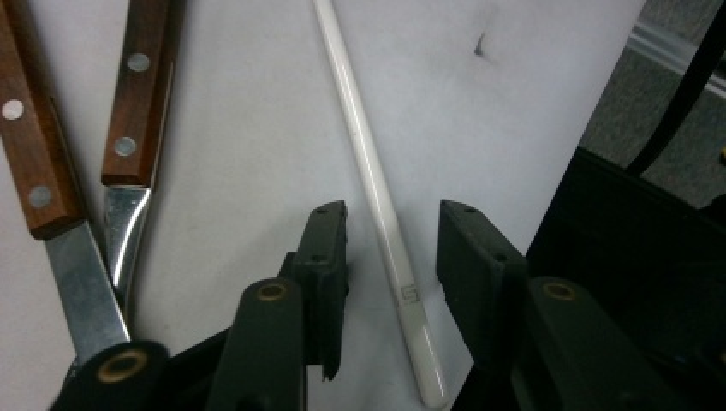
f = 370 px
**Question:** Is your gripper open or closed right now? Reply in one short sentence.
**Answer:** My gripper is open.

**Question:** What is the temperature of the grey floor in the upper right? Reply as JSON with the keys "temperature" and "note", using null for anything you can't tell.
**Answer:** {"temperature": null, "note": "I can't tell the floor's temperature from a photo."}

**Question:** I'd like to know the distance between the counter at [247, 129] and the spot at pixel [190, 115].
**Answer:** Around 19 millimetres.

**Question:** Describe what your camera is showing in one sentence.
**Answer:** A slim, glossy white stick lies on a pale surface between my black gripper fingers, with two wooden-handled metal utensils to the left.

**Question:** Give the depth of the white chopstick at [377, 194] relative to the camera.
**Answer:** 117 millimetres, roughly.

